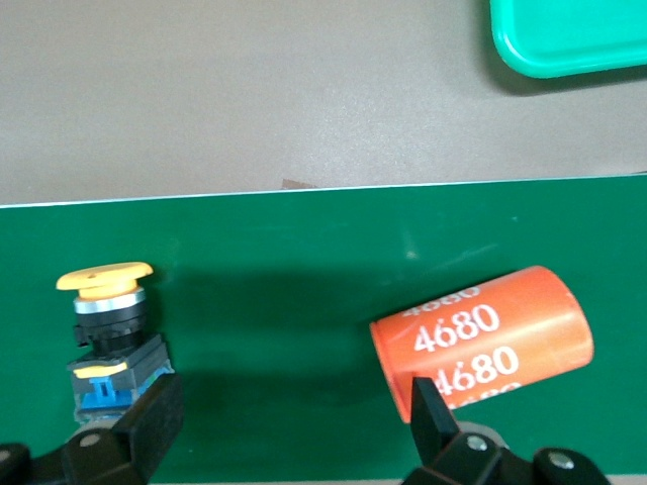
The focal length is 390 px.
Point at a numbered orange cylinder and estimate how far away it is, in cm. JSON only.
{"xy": [480, 341], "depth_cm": 16.2}
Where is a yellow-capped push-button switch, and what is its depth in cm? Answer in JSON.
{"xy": [106, 340], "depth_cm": 17.3}
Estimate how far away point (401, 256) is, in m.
0.191
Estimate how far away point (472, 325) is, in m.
0.165
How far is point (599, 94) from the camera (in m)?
0.247
